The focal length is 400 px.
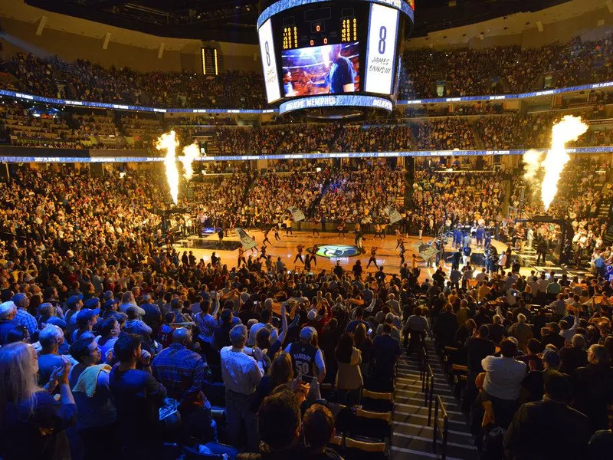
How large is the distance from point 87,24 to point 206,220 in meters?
18.0

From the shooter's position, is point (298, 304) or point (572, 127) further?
point (572, 127)

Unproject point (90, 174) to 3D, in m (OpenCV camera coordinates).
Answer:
(-15.94, -4.11, 29.23)

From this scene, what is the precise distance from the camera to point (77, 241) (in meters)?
18.6

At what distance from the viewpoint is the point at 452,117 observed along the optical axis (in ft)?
111

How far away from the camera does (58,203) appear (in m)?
22.8

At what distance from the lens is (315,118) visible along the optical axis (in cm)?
2134

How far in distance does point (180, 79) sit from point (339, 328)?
120 feet

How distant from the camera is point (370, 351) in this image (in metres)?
5.75

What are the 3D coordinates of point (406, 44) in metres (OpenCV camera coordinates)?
(9.16, -16.96, 36.25)

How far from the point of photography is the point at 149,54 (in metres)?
36.6

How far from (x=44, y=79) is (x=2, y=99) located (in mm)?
2909

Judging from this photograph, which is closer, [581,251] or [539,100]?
[581,251]

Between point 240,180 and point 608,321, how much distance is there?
100.0 feet

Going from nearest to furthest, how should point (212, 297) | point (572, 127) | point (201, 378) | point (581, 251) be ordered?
1. point (201, 378)
2. point (212, 297)
3. point (581, 251)
4. point (572, 127)

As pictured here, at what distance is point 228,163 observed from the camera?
37.3m

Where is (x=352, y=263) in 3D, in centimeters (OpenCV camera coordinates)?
(235, 169, 2005)

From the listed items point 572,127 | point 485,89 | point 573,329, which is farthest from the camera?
point 485,89

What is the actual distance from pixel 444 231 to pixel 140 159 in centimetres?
2253

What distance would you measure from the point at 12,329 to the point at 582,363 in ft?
21.2

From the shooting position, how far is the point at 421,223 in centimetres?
2559

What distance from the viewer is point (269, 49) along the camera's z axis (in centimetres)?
1761
